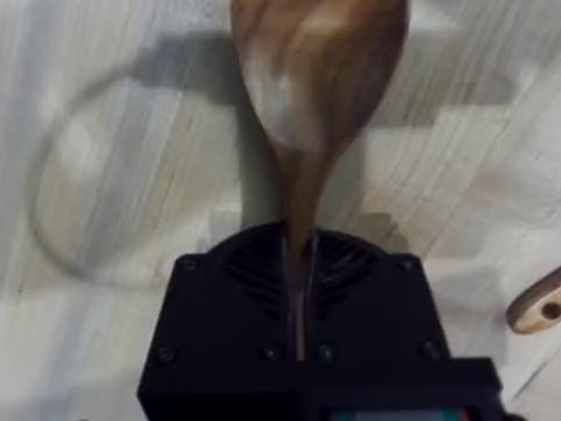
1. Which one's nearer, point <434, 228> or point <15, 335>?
Going with point <434, 228>.
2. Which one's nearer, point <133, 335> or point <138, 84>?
Going with point <138, 84>.
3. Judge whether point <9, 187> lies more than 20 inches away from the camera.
No
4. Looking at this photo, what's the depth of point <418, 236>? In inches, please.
8.2 inches.
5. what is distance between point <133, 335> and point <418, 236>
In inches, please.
Looks like 6.4 inches.
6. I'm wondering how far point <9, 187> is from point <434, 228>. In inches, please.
About 8.2 inches apart.
